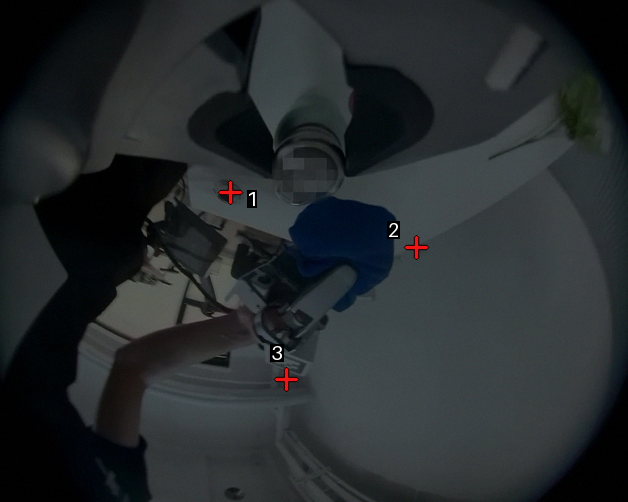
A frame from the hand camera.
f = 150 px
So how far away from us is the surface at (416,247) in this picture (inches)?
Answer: 48.4 in.
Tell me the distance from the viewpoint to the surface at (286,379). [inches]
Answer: 70.5 in.
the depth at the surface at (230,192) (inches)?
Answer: 10.6 in.
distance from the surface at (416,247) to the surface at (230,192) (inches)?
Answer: 59.0 in.
